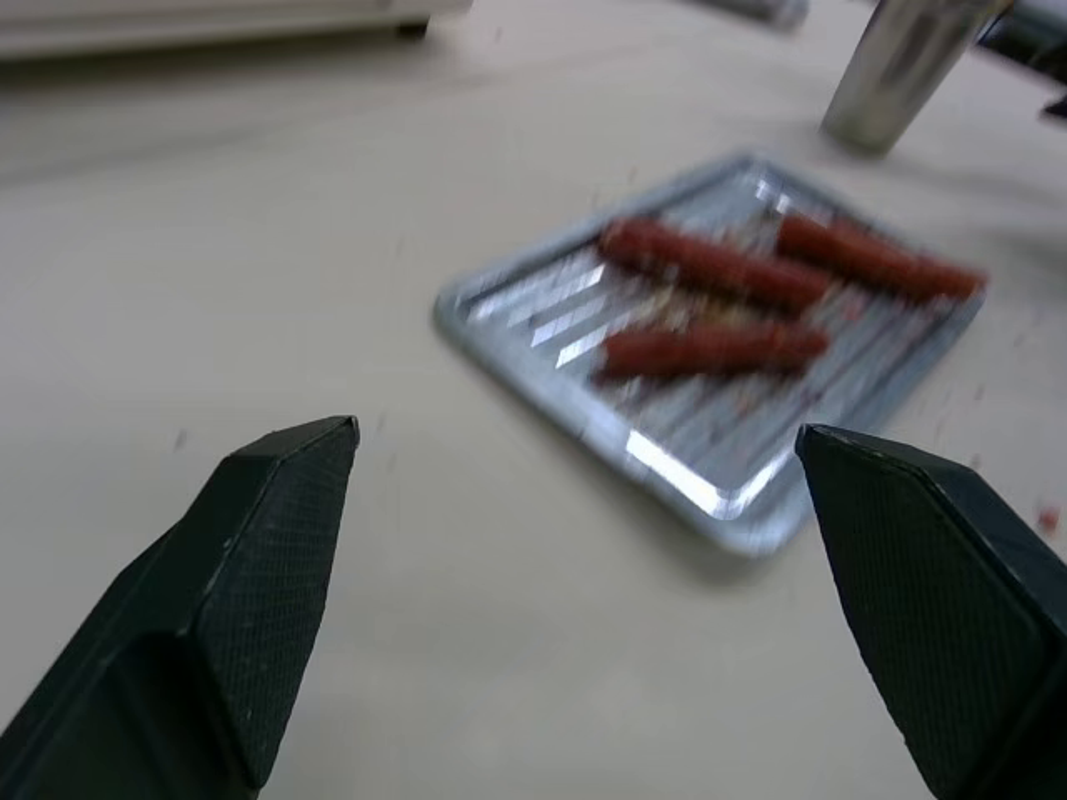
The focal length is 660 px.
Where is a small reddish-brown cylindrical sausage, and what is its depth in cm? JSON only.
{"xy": [646, 245], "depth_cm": 29.6}
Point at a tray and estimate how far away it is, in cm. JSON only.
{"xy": [706, 442], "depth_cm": 23.4}
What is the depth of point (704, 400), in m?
0.250
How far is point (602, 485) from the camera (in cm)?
21.4
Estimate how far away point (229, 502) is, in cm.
6.8
